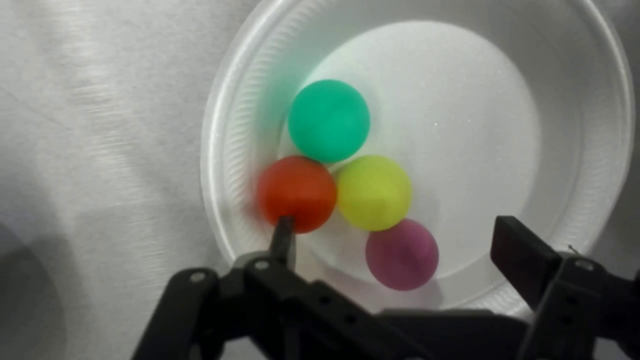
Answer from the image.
Seen from the camera, the plate at pixel (465, 115) lies at a depth of 20.8 cm.
Between the red ball at pixel (296, 190) and the spot at pixel (605, 113), the one that lies farther from the camera is the spot at pixel (605, 113).
The red ball at pixel (296, 190) and the plate at pixel (465, 115) sit about 11.0 cm from each other.
The distance between the camera and the spot at pixel (341, 67) comes out to 18.9 cm.
